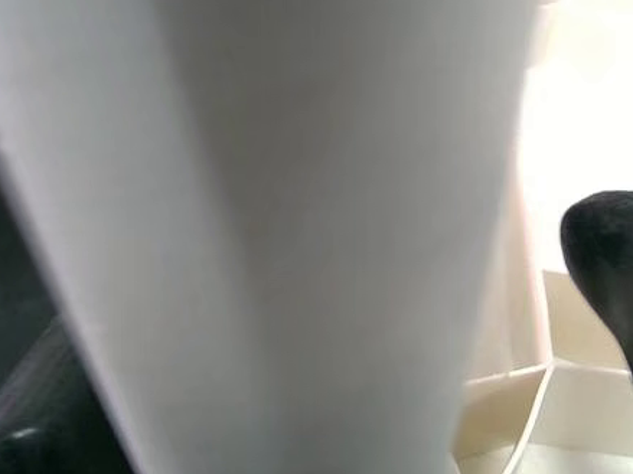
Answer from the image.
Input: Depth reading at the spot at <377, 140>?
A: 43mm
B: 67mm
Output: B
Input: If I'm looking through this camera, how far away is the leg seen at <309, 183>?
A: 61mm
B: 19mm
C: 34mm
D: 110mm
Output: A
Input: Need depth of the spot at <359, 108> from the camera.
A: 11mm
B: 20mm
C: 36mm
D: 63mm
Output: D
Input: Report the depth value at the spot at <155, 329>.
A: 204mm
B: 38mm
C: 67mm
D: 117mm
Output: C
